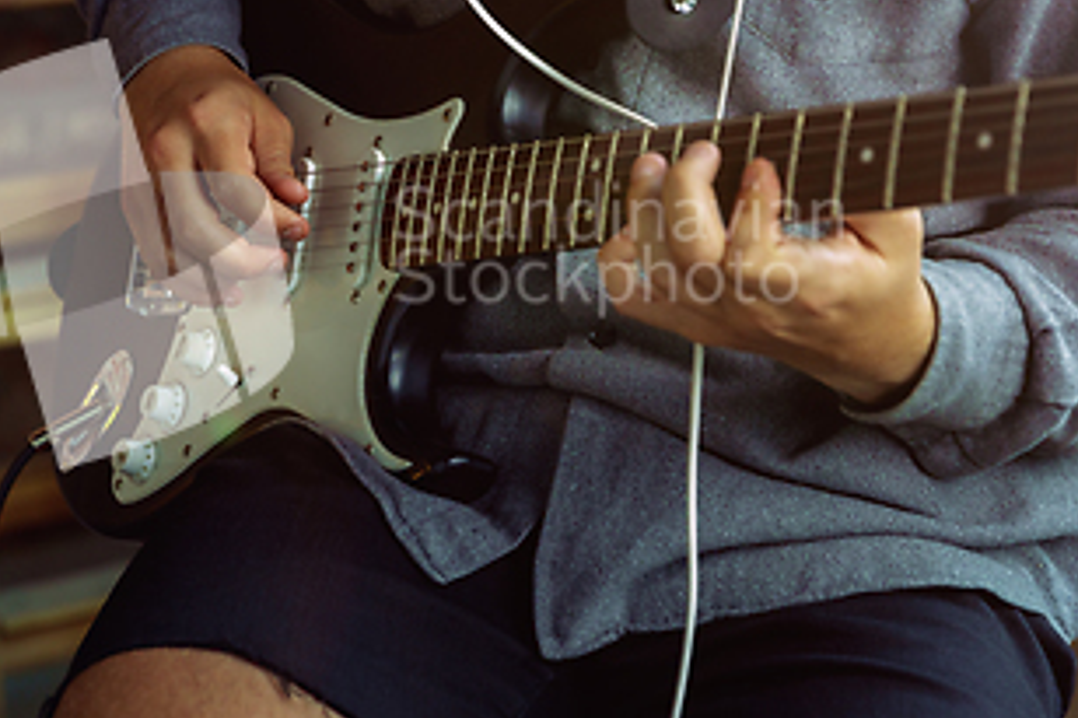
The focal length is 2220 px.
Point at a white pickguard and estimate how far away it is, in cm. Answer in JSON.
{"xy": [292, 320], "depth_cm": 111.8}
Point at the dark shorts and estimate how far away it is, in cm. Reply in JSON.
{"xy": [593, 709], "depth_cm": 100.5}
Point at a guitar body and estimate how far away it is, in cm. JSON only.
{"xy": [334, 274], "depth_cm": 111.3}
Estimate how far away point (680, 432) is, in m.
1.034
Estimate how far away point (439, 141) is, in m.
1.085
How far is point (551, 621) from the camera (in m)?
1.018
